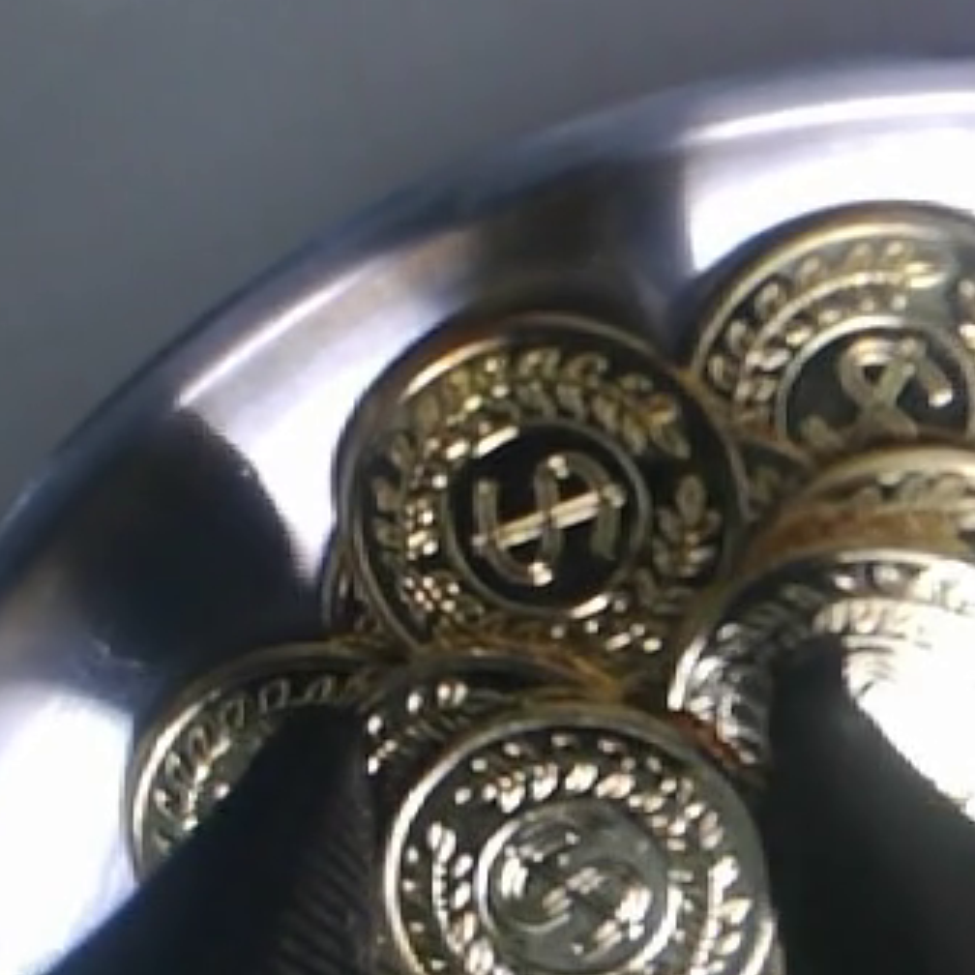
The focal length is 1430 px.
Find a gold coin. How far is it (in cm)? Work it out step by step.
Pixel: (883, 320)
Endpoints: (877, 443), (893, 205)
Size in the image = √((893 - 877)² + (443 - 205)²) = 239 px
True size ≈ 2.0 cm
Depth = focal length · true size / size in the image = 1430 · 2.0 / 239 = 12.0 cm
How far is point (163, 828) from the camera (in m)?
0.127
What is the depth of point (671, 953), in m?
0.127
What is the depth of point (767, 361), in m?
0.122
